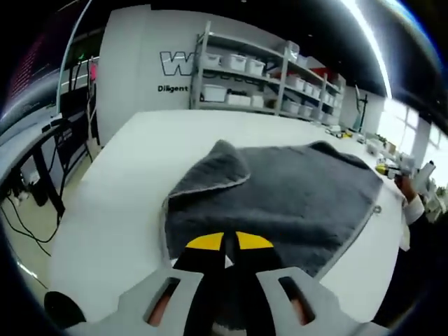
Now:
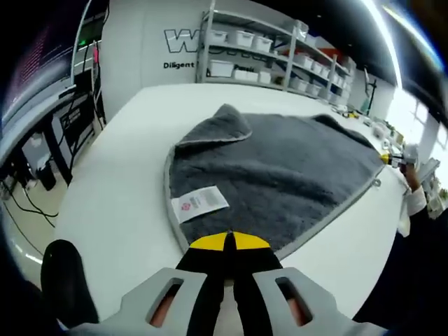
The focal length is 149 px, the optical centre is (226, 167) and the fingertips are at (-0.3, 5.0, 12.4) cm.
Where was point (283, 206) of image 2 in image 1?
[287, 257]
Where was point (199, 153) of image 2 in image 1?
[195, 203]
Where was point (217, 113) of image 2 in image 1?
[212, 151]
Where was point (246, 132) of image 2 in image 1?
[245, 174]
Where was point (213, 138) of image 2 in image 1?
[210, 186]
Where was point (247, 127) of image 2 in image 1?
[245, 168]
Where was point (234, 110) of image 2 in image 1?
[231, 147]
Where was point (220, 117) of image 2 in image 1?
[217, 158]
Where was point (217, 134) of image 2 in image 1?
[214, 179]
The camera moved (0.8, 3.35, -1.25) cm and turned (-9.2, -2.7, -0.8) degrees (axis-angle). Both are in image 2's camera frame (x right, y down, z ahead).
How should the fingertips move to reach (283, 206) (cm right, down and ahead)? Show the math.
In image 1: (287, 257)
Lens distortion: too large to triangulate
Depth ≈ 15.0 cm
Right of the camera ≈ 6.2 cm
Down from the camera ≈ 4.2 cm
Offset = (right, down, depth) - fingertips = (6.2, 4.2, 15.0) - (-0.3, 5.0, 12.4) = (6.5, -0.8, 2.6) cm
Would the fingertips close on that exact spot? no
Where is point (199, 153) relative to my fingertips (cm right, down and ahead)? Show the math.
In image 1: (195, 203)
Lens distortion: small
Corrected for the turn = (195, 203) rotated by (9.2, 2.7, 0.8) degrees = (203, 178)
Disparity in y = 178 - 153 = 25 px
Pixels from centre = 178 - 167 = 11 px
Depth = (focal length · move down - pixels from centre · move ahead) / disparity = (149 · 3.35 - 11 · (-1.25)) / 25 = (499.15 - (-13.75)) / 25 = 512.9 / 25 = 20.5 cm
Right of the camera = (x - centre x) · depth / focal length = (199 - 226) · 20.5 / 149 = -3.7 cm
Down from the camera = (y - centre y) · depth / focal length = (153 - 167) · 20.5 / 149 = -1.9 cm
Offset = (right, down, depth) - fingertips = (-3.7, -1.9, 20.5) - (-0.3, 5.0, 12.4) = (-3.4, -6.9, 8.1) cm
Would the fingertips close on that exact spot? no
